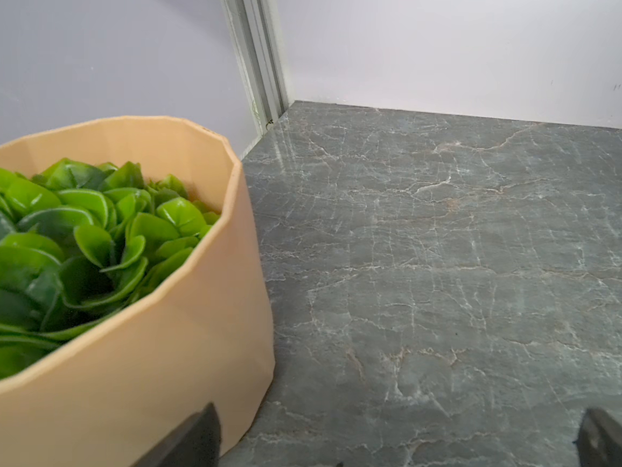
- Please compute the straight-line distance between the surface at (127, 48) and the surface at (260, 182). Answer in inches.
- About 6 in apart.
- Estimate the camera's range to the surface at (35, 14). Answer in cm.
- Somewhere near 28 cm.
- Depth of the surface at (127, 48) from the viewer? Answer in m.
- Somewhere near 0.33 m.
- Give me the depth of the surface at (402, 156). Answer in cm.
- The camera is 36 cm from the surface at (402, 156).
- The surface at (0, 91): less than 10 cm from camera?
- No
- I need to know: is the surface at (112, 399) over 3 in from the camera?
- Yes
